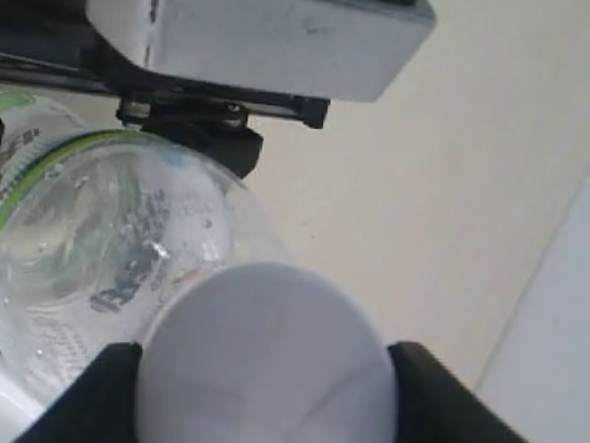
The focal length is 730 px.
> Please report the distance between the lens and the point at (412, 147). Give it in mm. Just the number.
502
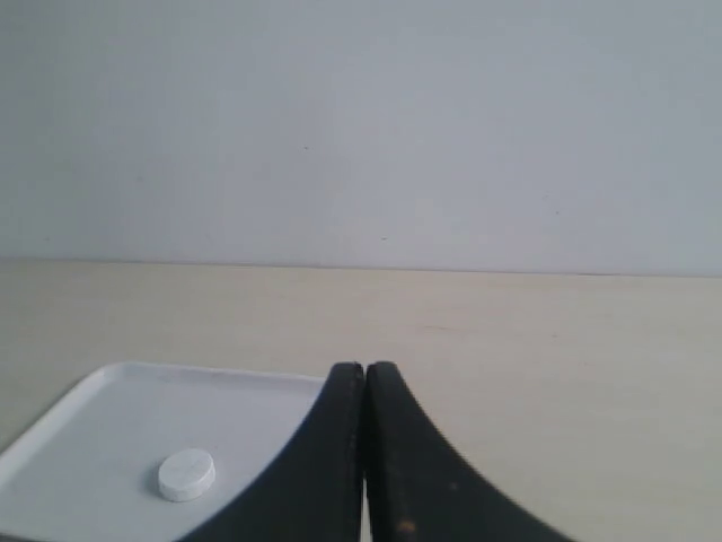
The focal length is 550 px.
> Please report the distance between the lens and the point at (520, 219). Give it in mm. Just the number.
676
